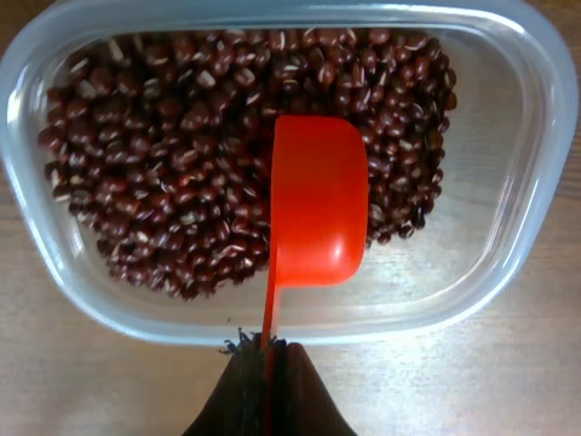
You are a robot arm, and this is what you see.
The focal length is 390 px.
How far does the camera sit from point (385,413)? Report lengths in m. I'd say 0.303 meters.
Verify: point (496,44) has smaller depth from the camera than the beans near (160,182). Yes
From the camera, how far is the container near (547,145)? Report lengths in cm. 11.2 centimeters.
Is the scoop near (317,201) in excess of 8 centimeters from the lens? Yes
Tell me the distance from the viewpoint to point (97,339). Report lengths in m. Close to 0.249 meters.
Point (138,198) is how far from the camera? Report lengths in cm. 12.4 centimeters from the camera.
